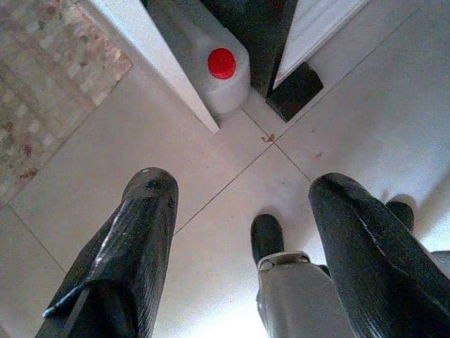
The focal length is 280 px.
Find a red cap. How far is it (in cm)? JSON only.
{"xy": [221, 73], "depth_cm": 44.9}
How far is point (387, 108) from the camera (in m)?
0.632
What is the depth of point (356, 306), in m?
0.073
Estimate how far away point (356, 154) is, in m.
0.636
